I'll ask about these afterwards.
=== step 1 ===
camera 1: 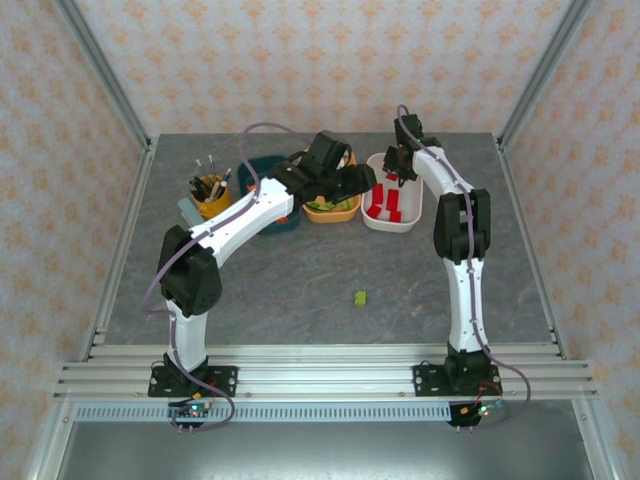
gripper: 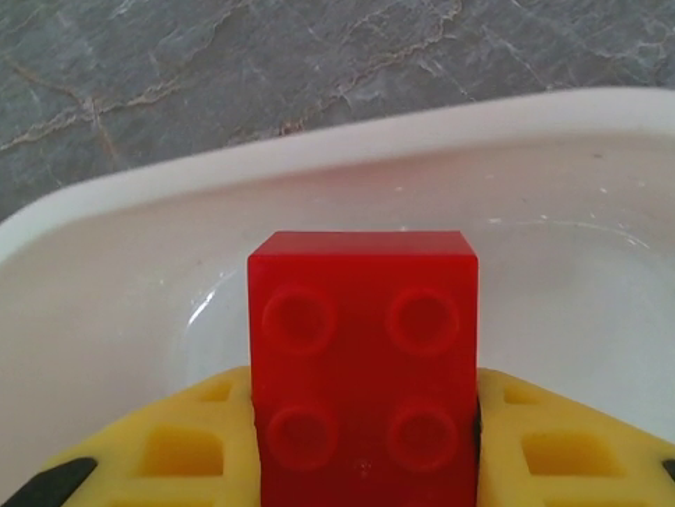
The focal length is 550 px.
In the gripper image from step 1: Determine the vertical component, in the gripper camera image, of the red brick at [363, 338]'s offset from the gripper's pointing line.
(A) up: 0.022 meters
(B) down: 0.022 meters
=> (A)
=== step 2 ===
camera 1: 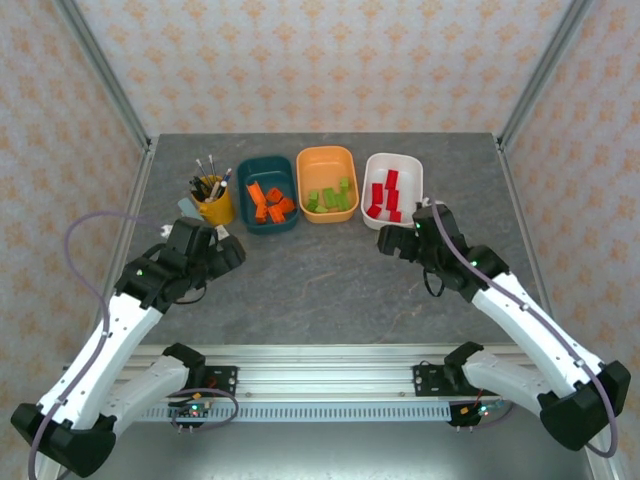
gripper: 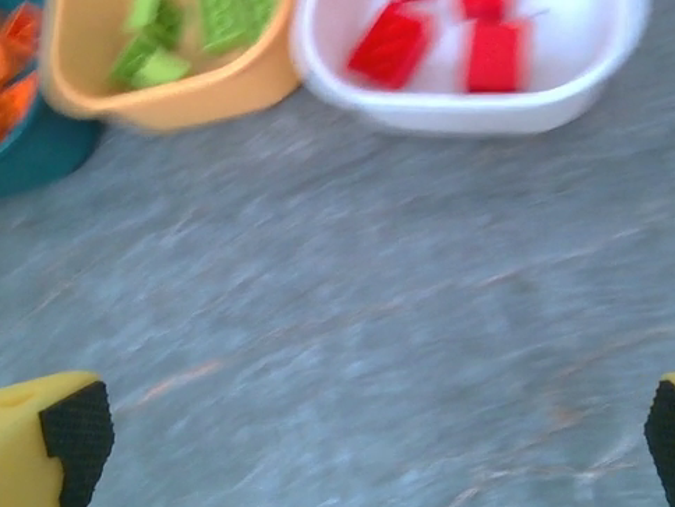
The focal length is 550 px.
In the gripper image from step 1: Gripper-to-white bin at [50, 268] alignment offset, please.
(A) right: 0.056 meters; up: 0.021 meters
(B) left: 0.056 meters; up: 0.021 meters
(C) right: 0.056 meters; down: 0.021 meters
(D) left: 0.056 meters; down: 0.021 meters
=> (B)
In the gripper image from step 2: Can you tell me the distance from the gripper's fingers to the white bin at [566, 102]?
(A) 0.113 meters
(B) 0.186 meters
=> (B)
